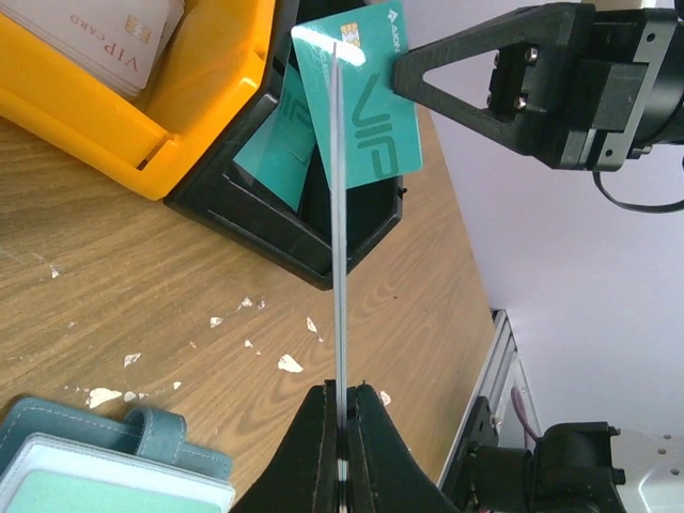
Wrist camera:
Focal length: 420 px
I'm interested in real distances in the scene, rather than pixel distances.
[request] Distance of the spot at (158, 493) relative to the spot at (369, 417)?
[reply] 5.5in
[request] The spot at (158, 493) is it farther from camera than the spot at (369, 417)?
[reply] Yes
[request] What's the spatial distance between the spot at (35, 297) and the spot at (472, 31)?
[reply] 8.6in
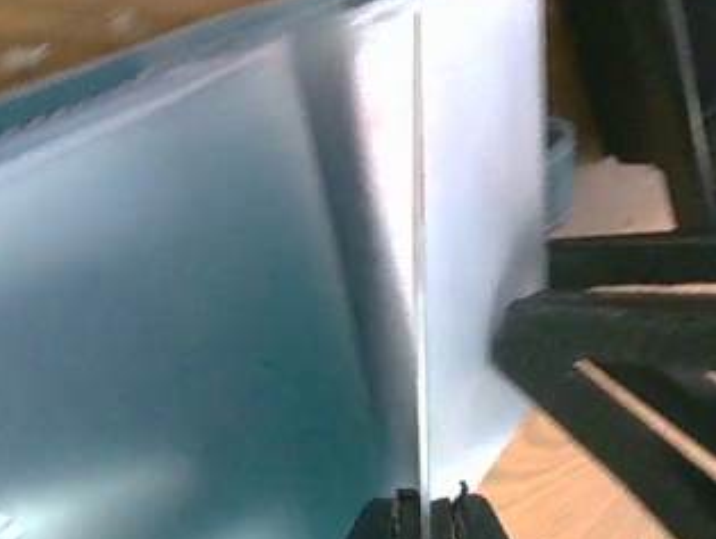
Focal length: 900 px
[request] Distance of the spot at (239, 274) relative to the spot at (255, 130)?
[reply] 0.7in
[request] The spot at (255, 130) is it farther from camera than the spot at (621, 210)?
[reply] No
[request] What's the spatial distance between the spot at (67, 278) and the spot at (533, 201)?
[reply] 3.9in
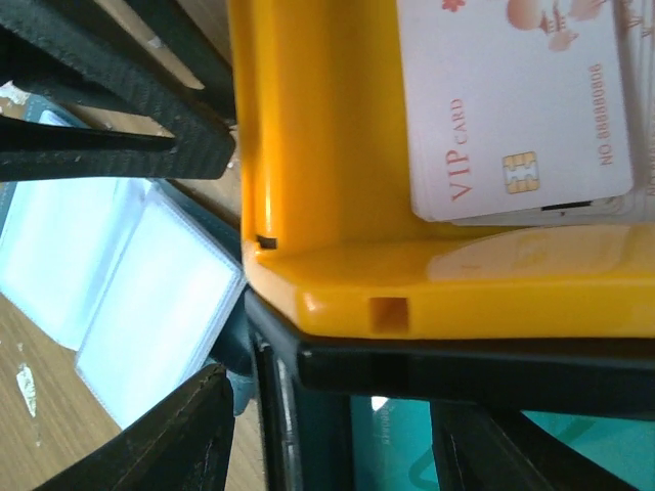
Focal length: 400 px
[request] Distance of the spot at (149, 415) relative to the spot at (547, 327)?
[reply] 2.6in
[request] The spot at (305, 389) is it farther from camera than the spot at (31, 365)?
[reply] No
[request] What's the spatial distance between the spot at (581, 71) and the spot at (547, 390)?
[reply] 3.5in
